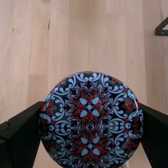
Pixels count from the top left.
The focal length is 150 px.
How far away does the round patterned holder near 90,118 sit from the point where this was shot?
about 83 millimeters
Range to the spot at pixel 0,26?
about 362 millimeters
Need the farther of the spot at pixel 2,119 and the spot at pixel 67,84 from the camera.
the spot at pixel 2,119
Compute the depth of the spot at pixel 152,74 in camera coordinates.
about 375 millimeters
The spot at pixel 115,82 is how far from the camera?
about 83 millimeters
